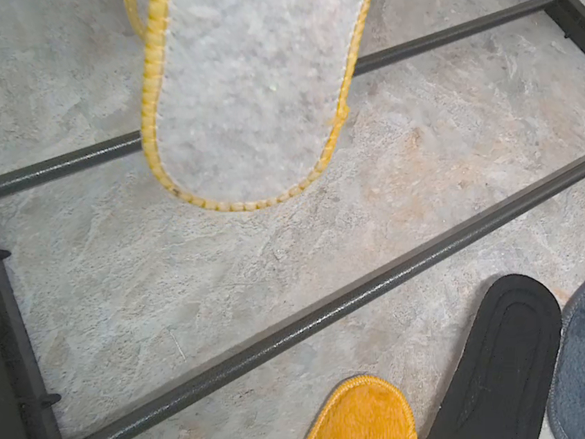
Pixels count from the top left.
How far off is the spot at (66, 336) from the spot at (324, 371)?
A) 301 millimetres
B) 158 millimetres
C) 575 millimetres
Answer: B
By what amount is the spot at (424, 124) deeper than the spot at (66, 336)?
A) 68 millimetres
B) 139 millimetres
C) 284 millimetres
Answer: A
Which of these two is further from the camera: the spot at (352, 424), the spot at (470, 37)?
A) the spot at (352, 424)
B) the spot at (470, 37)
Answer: B
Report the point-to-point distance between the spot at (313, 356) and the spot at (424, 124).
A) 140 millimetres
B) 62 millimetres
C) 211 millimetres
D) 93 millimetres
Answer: C
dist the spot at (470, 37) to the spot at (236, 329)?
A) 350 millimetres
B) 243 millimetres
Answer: A
